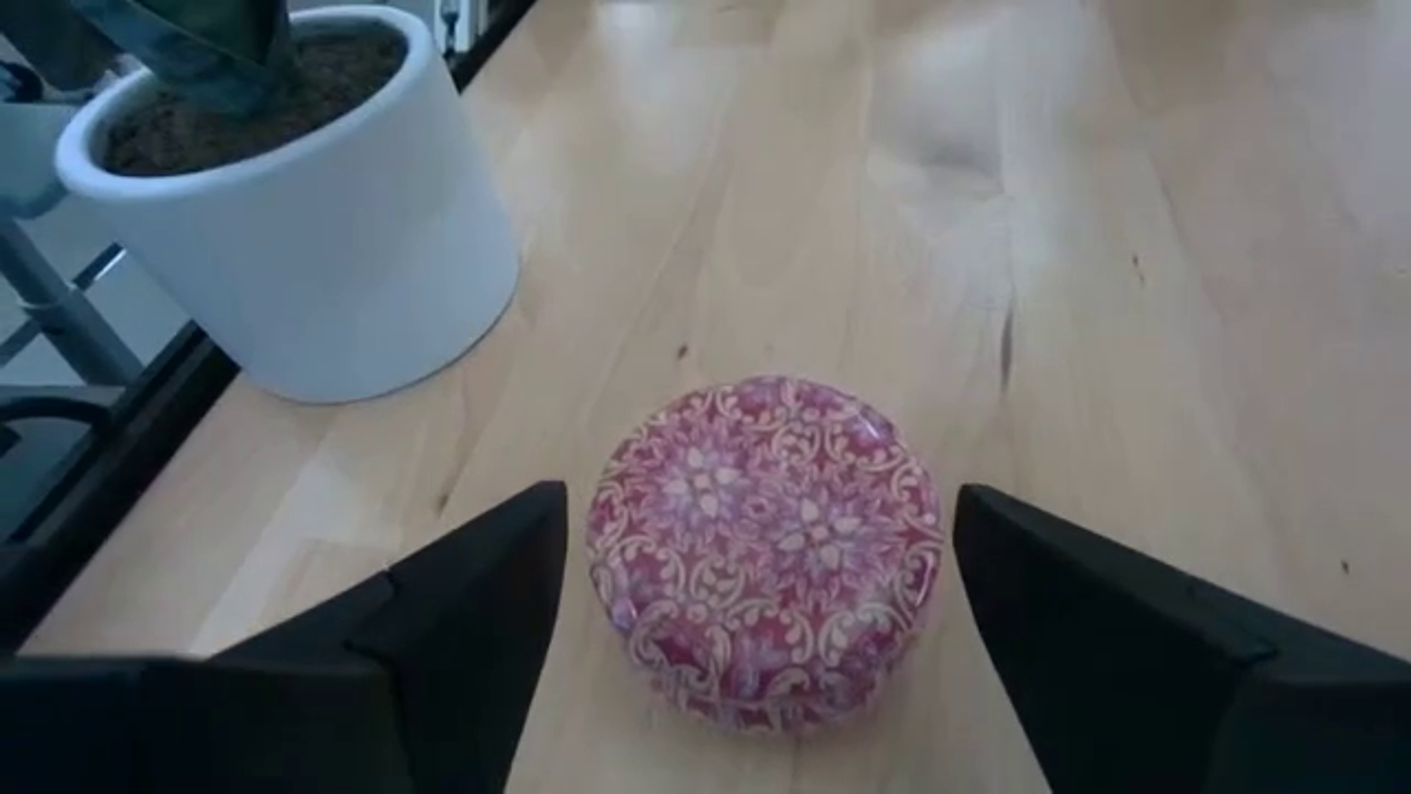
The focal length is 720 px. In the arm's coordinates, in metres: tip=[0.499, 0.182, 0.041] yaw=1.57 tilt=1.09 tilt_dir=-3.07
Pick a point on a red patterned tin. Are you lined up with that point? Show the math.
Red patterned tin: pixel (766, 543)
Where the gripper would land, going straight down: (771, 518)
Offset right in the picture ≈ -0.002 m
Offset up in the picture ≈ -0.003 m
Picture right, in the arm's axes = (cos(yaw), sin(yaw)) = (cos(1.57), sin(1.57)) = (0.001, 1.000)
Picture up, in the arm's axes = (-sin(yaw), cos(yaw)) = (-1.000, 0.001)
Move = offset right × picture right + offset up × picture up = -0.002 × (0.001, 1.000) + (-0.003) × (-1.000, 0.001) = (0.003, -0.002) m
Goal = tip + move = (0.499, 0.182) + (0.003, -0.002) = (0.502, 0.180) m
Distance to move = √(0.003² + (-0.002)²) = 0.004 m
Lined up (within 0.02 m)? 0.004 < 0.02, so yes
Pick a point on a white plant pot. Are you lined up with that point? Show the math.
White plant pot: pixel (311, 210)
Where the gripper would land, going straight down: (771, 518)
Offset right in the picture ≈ -0.102 m
Offset up in the picture ≈ 0.085 m
Picture right, in the arm's axes = (cos(yaw), sin(yaw)) = (cos(1.57), sin(1.57)) = (0.001, 1.000)
Picture up, in the arm's axes = (-sin(yaw), cos(yaw)) = (-1.000, 0.001)
Move = offset right × picture right + offset up × picture up = -0.102 × (0.001, 1.000) + 0.085 × (-1.000, 0.001) = (-0.085, -0.102) m
Goal = tip + move = (0.499, 0.182) + (-0.085, -0.102) = (0.414, 0.080) m
Distance to move = √((-0.085)² + (-0.102)²) = 0.133 m
Lined up (within 0.02 m)? 0.133 ≥ 0.02, so no
